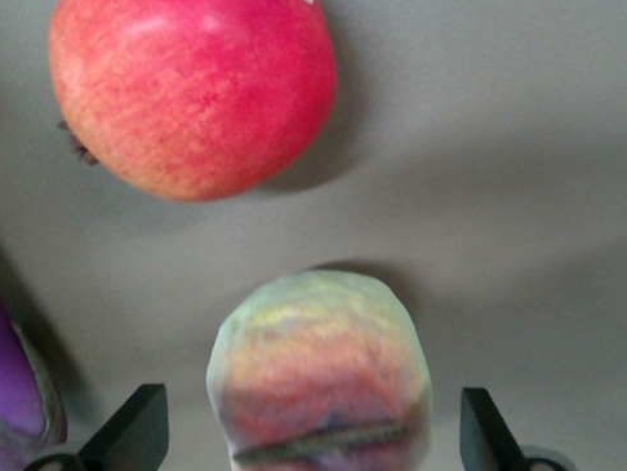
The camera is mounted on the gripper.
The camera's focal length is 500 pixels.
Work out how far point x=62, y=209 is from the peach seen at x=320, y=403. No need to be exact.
5 in
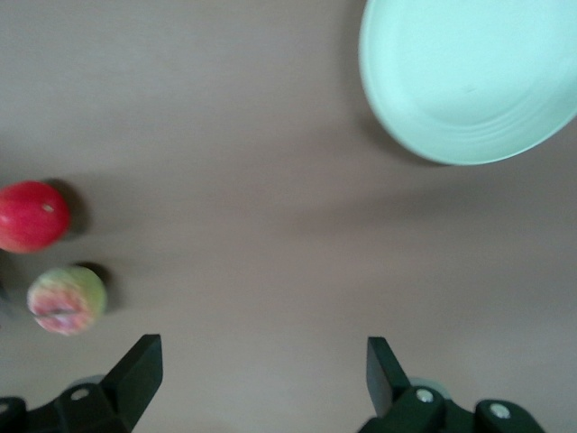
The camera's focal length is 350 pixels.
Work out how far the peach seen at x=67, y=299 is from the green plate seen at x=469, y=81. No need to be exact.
19 in
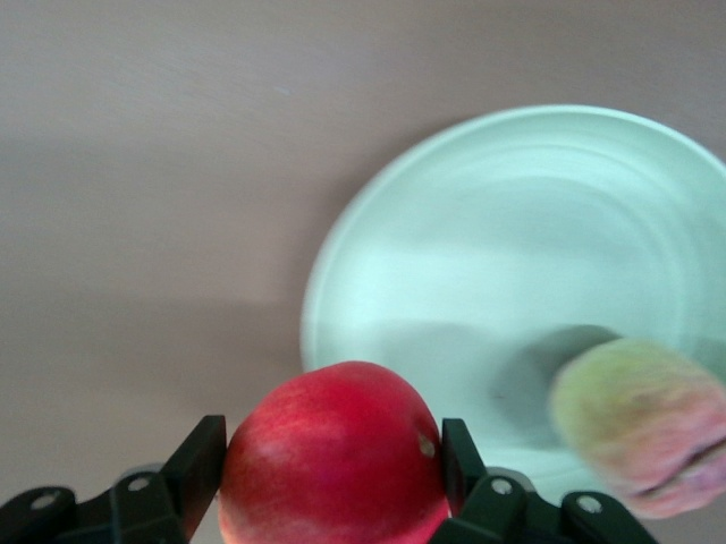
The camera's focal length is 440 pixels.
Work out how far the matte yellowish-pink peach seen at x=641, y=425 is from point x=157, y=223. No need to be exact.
10 in
